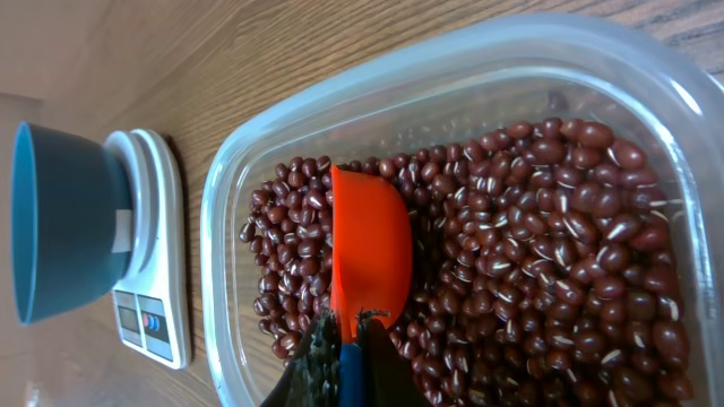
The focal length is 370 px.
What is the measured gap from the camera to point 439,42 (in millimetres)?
77

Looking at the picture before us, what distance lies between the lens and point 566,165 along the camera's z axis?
0.10m

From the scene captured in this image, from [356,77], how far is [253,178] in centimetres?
7.0

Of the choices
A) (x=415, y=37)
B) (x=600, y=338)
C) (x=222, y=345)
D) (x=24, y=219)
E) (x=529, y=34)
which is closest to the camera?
(x=529, y=34)

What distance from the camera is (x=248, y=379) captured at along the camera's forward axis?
0.14 meters

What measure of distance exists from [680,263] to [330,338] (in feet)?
0.26

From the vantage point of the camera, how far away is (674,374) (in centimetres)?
7.6

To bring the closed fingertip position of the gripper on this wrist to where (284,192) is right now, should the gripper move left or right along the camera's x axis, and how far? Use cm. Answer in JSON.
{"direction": "left", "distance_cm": 3.0}

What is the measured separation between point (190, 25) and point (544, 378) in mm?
371

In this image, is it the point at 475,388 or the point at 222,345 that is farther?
the point at 222,345

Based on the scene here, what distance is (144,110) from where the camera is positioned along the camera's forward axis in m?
0.41

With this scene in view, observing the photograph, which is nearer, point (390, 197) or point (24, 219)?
point (390, 197)

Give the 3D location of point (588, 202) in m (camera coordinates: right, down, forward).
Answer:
(0.056, 0.000, 0.089)

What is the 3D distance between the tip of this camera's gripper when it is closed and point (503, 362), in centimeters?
4.7

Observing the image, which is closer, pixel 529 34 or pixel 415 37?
pixel 529 34

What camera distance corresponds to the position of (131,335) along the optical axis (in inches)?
14.91

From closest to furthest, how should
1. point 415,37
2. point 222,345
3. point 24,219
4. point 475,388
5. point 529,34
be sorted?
point 529,34
point 475,388
point 222,345
point 415,37
point 24,219

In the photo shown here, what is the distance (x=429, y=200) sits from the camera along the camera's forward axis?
13.2 cm

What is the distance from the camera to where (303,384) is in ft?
0.20

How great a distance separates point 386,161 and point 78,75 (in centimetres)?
72.3

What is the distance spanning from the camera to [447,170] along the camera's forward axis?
12.8 centimetres

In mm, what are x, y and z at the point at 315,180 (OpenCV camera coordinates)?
(-17, -9, 147)

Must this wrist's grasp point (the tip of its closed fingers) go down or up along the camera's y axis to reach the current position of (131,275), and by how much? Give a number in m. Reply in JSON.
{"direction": "down", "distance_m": 0.031}

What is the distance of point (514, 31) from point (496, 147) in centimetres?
5.1

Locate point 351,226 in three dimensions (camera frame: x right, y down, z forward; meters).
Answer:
(-0.002, 0.008, 0.113)

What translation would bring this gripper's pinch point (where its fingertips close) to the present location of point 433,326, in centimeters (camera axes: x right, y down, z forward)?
(2.5, 0.7, 2.9)

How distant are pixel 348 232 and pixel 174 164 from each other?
275 millimetres
